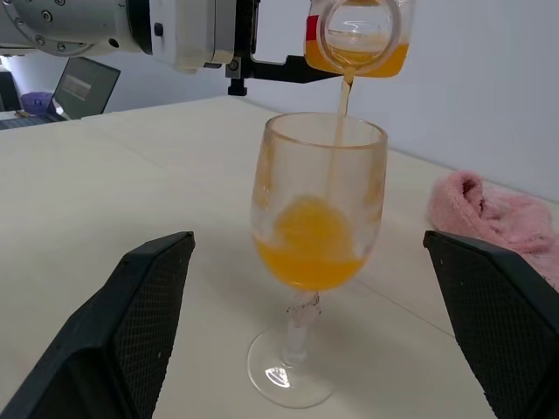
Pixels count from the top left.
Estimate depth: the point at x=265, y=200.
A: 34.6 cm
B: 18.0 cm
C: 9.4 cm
B

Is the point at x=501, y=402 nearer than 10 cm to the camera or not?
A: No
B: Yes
B

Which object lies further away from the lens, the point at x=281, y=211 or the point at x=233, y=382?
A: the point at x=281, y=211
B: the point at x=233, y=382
B

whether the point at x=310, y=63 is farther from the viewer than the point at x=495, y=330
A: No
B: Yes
B

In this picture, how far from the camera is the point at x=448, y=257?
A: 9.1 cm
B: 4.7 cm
A

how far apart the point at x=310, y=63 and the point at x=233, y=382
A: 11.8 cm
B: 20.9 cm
B

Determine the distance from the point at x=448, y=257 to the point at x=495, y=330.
2.3 cm.

